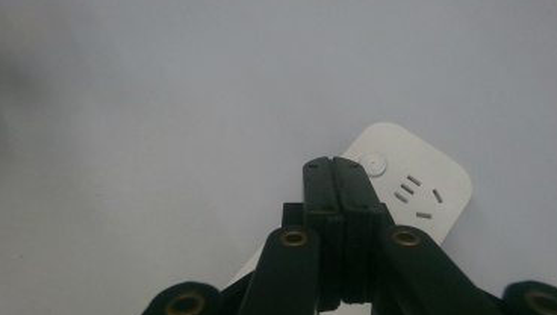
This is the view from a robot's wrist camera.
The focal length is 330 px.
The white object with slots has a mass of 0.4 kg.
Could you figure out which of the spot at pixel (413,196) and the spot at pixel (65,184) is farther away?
The spot at pixel (65,184)
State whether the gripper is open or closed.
closed, or nearly so
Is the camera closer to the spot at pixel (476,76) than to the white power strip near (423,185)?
No
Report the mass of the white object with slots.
0.4 kg
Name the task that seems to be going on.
picking up a power strip
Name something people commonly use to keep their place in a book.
a bookmark
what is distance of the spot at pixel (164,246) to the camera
19.7 centimeters
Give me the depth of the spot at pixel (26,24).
28.6 centimeters
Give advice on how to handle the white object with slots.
Grip it firmly across its narrow width and avoid pressing the round button.
